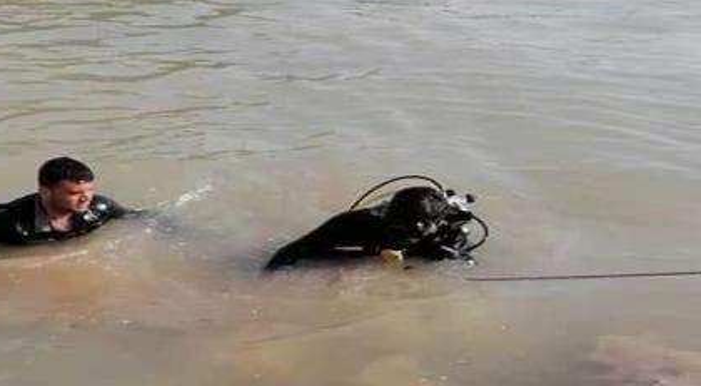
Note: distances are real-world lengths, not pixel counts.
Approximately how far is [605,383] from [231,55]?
6853 mm

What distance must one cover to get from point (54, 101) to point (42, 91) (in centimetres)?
37

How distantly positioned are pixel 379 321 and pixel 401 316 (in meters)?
0.12

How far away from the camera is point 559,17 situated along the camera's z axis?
1341 cm

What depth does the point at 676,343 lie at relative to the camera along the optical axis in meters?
5.68

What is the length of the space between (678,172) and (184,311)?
12.1 feet

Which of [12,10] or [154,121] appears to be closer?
[154,121]

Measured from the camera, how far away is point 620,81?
10532 mm

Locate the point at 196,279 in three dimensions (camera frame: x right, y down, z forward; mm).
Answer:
(-777, 439, 6297)

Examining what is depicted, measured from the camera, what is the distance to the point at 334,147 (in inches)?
336

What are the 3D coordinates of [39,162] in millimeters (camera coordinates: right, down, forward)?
(-2063, -198, 8165)

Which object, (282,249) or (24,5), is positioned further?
(24,5)

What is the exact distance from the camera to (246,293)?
6136 mm

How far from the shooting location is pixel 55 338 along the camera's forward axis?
552cm

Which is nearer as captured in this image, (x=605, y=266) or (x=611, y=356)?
(x=611, y=356)

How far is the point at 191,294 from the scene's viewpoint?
610cm

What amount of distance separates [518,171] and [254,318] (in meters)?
2.88

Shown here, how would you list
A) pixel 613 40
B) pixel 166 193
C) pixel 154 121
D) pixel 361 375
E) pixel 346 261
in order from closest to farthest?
pixel 361 375 → pixel 346 261 → pixel 166 193 → pixel 154 121 → pixel 613 40

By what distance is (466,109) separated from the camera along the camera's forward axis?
31.4ft

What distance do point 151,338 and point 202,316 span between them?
1.12 ft

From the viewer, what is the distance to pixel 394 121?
921 cm

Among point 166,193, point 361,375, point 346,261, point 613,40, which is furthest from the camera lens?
point 613,40

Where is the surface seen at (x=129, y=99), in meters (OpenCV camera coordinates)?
(-1.73, -0.73, 9.71)
